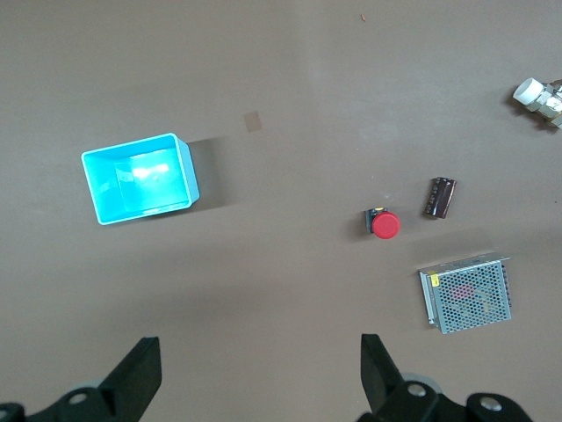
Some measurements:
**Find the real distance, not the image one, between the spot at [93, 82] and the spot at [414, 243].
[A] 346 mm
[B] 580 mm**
[B] 580 mm

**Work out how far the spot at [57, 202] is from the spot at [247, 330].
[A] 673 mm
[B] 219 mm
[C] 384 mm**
[C] 384 mm

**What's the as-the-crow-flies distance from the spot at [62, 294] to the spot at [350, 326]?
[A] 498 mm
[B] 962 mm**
[A] 498 mm

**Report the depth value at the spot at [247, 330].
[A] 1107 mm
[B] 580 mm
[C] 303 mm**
[B] 580 mm

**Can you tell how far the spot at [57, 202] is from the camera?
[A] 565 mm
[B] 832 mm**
[A] 565 mm

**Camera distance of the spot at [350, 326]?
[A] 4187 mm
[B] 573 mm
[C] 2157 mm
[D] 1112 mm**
[B] 573 mm

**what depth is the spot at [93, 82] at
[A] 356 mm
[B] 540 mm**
[B] 540 mm

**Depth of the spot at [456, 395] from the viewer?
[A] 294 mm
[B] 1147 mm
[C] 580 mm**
[C] 580 mm

